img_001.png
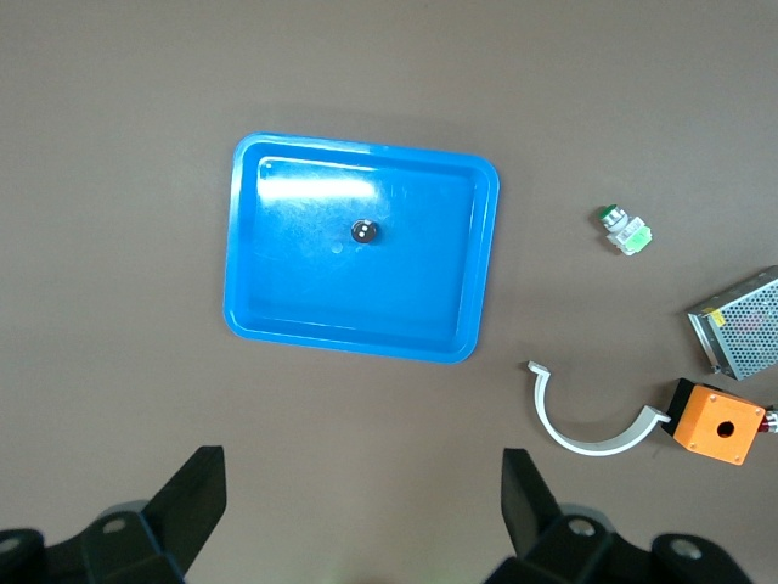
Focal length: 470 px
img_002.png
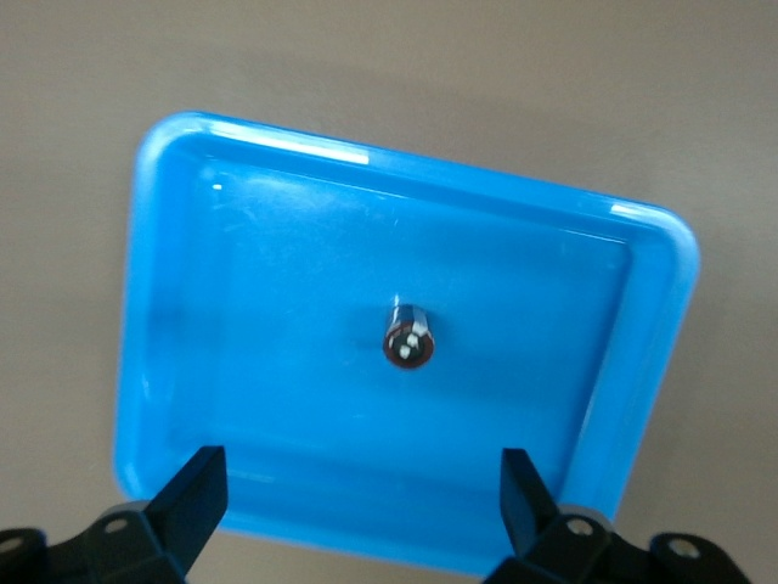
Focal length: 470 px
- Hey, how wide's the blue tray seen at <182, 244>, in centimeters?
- 33 cm.
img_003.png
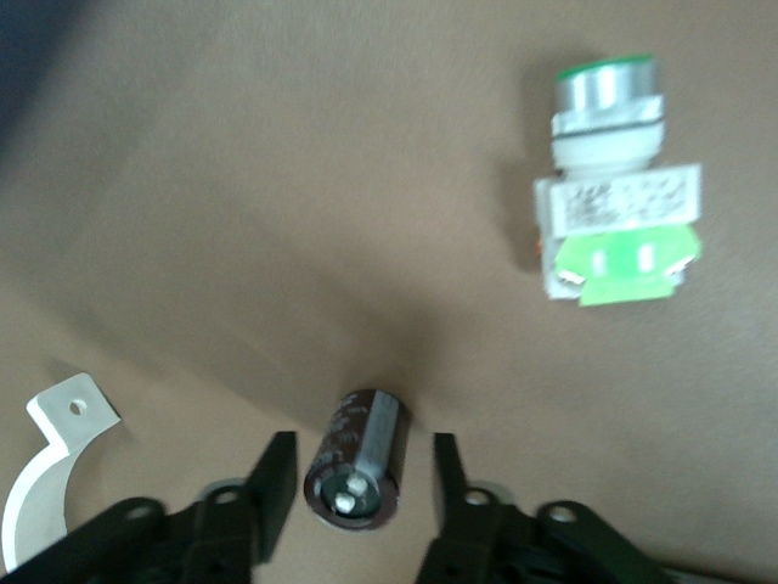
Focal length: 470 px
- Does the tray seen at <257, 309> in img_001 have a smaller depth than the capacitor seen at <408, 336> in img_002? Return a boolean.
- False
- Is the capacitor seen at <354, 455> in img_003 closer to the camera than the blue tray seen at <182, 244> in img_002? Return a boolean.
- True
